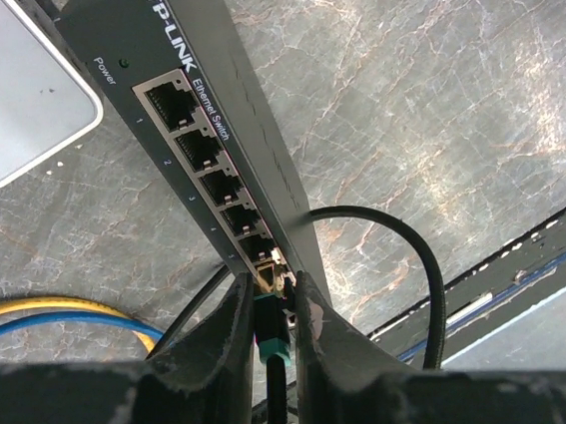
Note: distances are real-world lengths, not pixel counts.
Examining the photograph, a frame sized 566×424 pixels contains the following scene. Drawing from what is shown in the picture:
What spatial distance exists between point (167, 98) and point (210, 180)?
0.028 meters

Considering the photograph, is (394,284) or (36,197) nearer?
(36,197)

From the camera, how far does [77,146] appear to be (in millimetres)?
211

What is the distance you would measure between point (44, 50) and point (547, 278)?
0.454 meters

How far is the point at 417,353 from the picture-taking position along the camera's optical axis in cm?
43.6

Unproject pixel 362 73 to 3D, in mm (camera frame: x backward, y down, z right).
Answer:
(-232, -74, 42)

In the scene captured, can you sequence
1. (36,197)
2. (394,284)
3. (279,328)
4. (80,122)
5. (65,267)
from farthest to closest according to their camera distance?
(394,284), (65,267), (36,197), (80,122), (279,328)

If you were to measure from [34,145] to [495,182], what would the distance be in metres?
0.294

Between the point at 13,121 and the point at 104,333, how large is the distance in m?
0.171

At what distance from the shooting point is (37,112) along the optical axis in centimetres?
17.5

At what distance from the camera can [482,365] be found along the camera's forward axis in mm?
504

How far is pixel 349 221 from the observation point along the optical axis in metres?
0.298

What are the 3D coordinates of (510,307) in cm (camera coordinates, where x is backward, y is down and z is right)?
(-43.6, 9.8, 23.2)

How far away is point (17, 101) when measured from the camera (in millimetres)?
170

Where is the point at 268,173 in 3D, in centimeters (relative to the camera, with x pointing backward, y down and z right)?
(-14.1, -1.3, -0.5)

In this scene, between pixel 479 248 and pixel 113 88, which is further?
pixel 479 248

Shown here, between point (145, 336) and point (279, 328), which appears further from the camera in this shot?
point (145, 336)

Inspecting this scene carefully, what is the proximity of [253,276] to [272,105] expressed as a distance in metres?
0.118

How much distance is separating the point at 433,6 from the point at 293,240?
0.498 ft

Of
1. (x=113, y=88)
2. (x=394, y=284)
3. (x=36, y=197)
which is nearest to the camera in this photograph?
(x=113, y=88)

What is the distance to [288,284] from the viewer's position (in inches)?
5.82

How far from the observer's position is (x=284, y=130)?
9.42 inches

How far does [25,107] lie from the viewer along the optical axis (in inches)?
6.79
